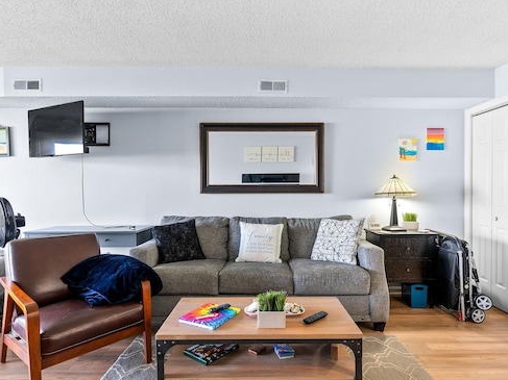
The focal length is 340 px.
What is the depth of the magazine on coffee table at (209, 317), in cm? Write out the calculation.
Edge pixels: (178, 321), (240, 309)
Actual span across the view ≈ 36.6 cm
Span in the image = √((240 - 178)² + (321 - 309)²) = 63 px
Depth = focal length × actual span / span in the image = 340 × 36.6 / 63 = 197.5 cm
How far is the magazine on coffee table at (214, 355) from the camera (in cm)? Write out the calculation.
Edge pixels: (184, 350), (238, 348)
Actual span across the view ≈ 31.3 cm
Span in the image = √((238 - 184)² + (350 - 348)²) = 54 px
Depth = focal length × actual span / span in the image = 340 × 31.3 / 54 = 197.1 cm
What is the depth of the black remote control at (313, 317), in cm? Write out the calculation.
Edge pixels: (303, 322), (327, 313)
Actual span across the view ≈ 15.0 cm
Span in the image = √((327 - 303)² + (322 - 313)²) = 26 px
Depth = focal length × actual span / span in the image = 340 × 15.0 / 26 = 196.2 cm
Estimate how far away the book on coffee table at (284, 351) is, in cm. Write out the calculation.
Edge pixels: (273, 351), (294, 351)
Actual span across the view ≈ 12.3 cm
Span in the image = 294 - 273 = 21 px
Depth = focal length × actual span / span in the image = 340 × 12.3 / 21 = 199.1 cm
